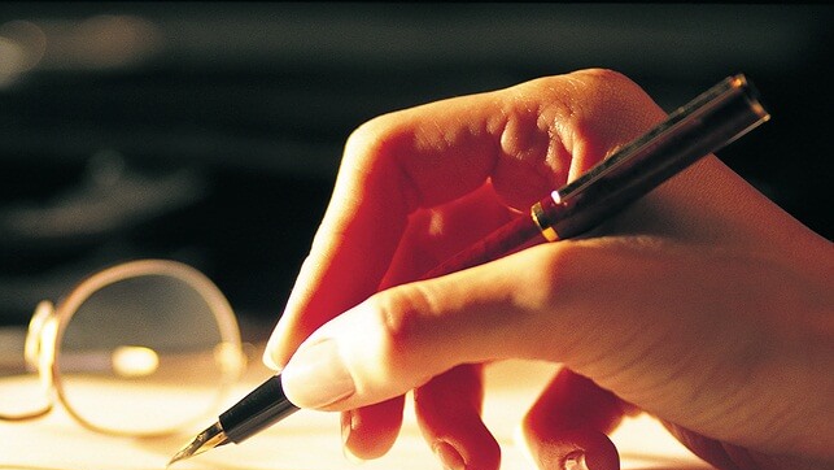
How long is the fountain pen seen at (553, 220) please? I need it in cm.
11.8 centimeters
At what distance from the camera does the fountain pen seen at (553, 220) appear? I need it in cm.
29.2 centimeters
